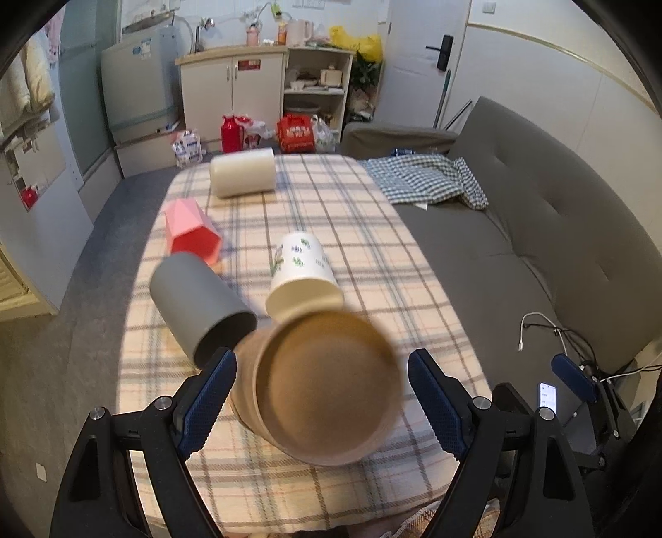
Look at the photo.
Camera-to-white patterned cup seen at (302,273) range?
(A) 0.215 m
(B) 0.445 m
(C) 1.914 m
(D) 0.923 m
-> (A) 0.215 m
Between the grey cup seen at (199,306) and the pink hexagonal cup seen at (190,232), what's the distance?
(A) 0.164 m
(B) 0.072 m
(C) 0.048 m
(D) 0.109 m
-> (D) 0.109 m
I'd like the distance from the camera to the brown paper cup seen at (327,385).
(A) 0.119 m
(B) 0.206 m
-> (A) 0.119 m
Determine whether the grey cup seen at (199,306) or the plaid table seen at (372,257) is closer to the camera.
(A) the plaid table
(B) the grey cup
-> (B) the grey cup
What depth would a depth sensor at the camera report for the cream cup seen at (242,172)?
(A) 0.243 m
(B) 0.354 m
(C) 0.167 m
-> (B) 0.354 m
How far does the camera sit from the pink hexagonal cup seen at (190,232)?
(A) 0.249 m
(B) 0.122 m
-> (A) 0.249 m
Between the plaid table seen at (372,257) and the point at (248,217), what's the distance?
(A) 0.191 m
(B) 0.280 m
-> (A) 0.191 m
